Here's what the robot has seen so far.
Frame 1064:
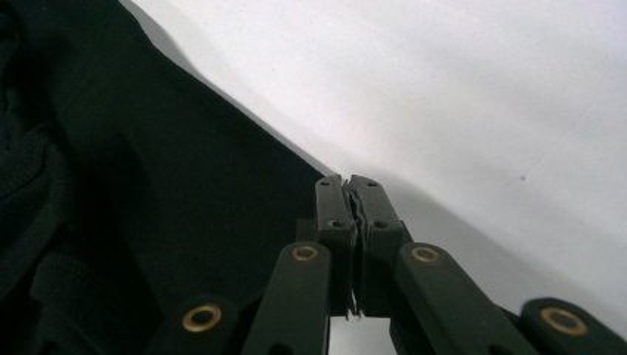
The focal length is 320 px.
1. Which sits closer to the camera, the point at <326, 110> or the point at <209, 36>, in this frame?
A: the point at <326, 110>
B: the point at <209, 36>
A: the point at <326, 110>
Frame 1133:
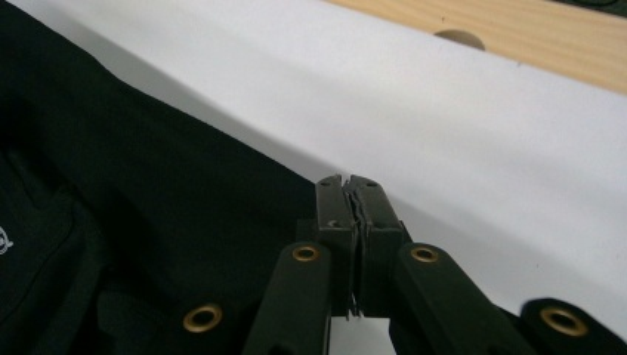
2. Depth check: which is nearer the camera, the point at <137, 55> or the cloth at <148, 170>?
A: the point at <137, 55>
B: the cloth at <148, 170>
B: the cloth at <148, 170>
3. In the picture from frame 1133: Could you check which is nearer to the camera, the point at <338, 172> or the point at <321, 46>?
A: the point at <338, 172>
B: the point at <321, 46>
A: the point at <338, 172>
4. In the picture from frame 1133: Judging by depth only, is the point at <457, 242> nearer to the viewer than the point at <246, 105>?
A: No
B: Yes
B: Yes
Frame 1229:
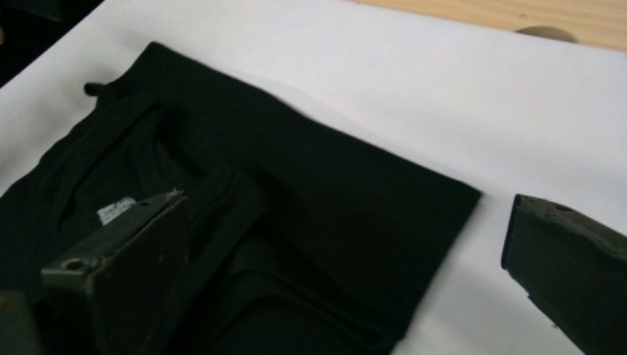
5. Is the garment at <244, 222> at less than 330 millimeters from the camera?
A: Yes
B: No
A: Yes
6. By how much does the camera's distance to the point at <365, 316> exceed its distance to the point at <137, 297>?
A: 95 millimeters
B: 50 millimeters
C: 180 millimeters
A: 95 millimeters
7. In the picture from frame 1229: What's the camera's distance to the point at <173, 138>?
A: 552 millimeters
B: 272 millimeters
B: 272 millimeters
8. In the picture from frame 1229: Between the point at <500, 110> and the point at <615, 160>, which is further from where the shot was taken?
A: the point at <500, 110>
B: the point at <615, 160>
A: the point at <500, 110>
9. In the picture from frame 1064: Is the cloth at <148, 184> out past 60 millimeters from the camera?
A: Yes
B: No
A: Yes
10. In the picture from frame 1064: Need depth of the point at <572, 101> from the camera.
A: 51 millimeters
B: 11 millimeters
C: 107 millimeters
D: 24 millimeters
C: 107 millimeters
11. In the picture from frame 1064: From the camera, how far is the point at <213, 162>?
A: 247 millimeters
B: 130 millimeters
B: 130 millimeters
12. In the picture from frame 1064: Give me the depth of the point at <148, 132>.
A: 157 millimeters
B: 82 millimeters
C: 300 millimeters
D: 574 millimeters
A: 157 millimeters
